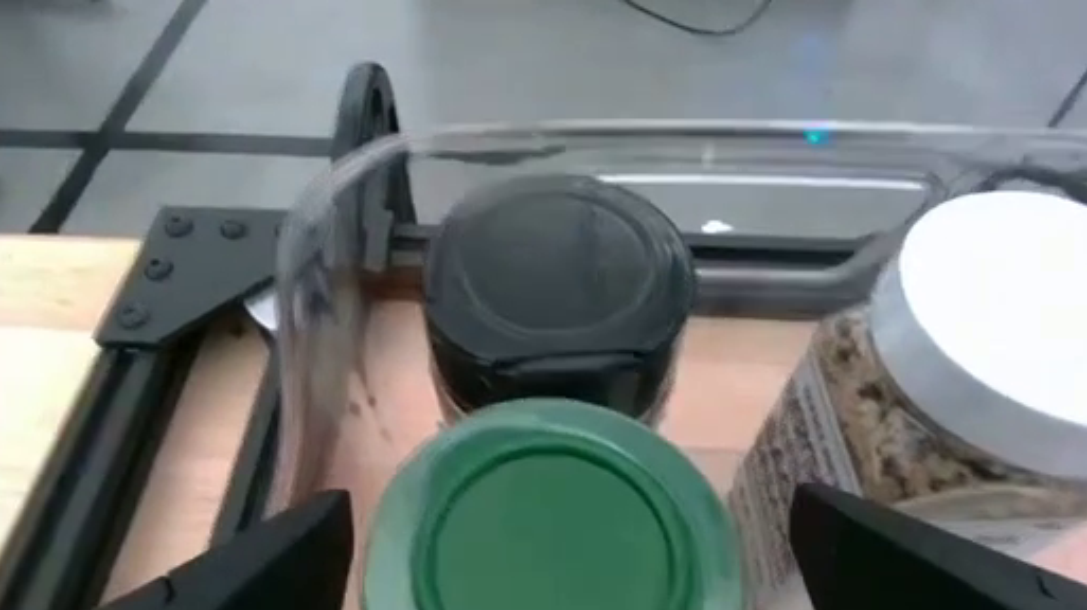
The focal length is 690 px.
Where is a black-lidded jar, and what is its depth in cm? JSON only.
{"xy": [560, 278], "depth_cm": 10.6}
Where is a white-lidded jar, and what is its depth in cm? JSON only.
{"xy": [1047, 350], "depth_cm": 9.5}
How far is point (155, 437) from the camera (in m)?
0.213
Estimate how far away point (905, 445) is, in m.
0.109
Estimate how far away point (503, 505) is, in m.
0.085
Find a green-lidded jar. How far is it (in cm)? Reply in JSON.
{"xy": [551, 560], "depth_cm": 8.1}
